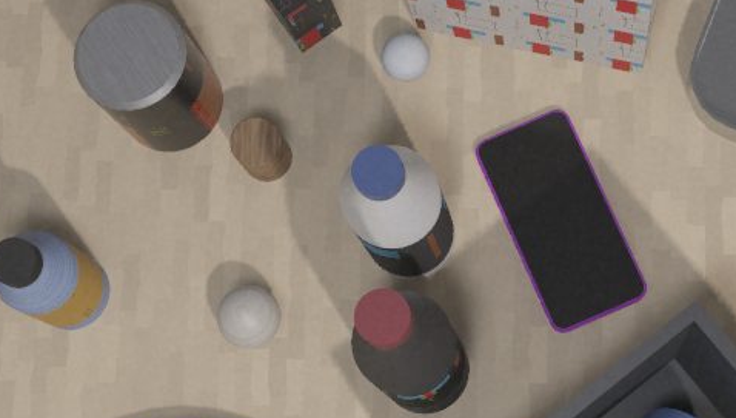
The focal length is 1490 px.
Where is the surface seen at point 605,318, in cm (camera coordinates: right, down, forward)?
(16.0, 7.3, 99.6)

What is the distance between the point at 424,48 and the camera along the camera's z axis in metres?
1.028

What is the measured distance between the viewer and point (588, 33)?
976mm

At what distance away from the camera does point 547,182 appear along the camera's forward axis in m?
1.014

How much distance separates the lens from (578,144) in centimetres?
101.7

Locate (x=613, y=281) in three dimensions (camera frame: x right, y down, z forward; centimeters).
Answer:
(16.4, 4.8, 99.2)

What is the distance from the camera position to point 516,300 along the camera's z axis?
1.007 metres

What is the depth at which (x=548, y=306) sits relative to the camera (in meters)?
0.995

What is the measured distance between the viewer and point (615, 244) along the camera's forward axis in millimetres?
998

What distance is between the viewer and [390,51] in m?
1.025
